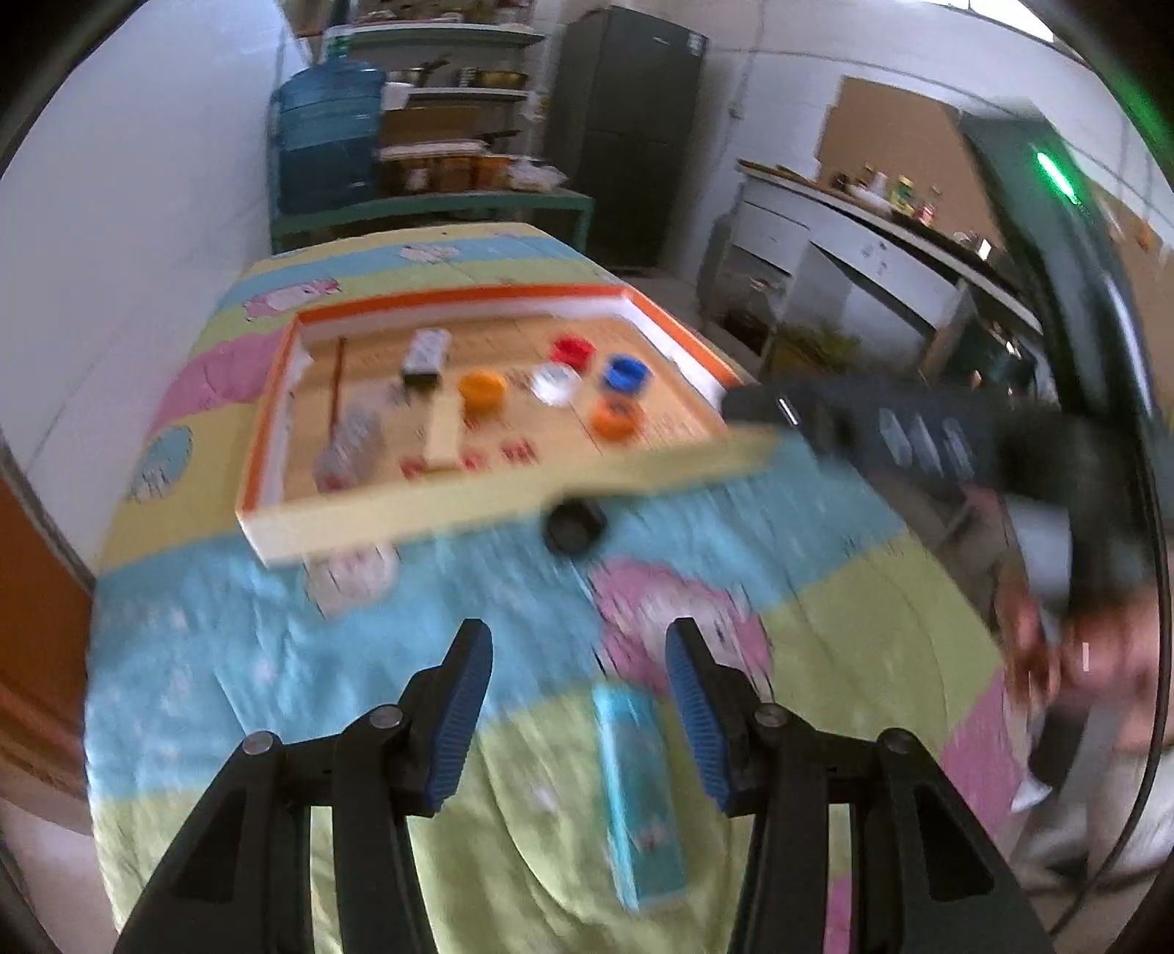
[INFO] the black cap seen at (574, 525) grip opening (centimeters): 3.1
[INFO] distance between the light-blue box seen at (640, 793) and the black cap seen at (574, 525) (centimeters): 11.6
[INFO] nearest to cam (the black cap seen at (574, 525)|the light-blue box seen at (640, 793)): light-blue box
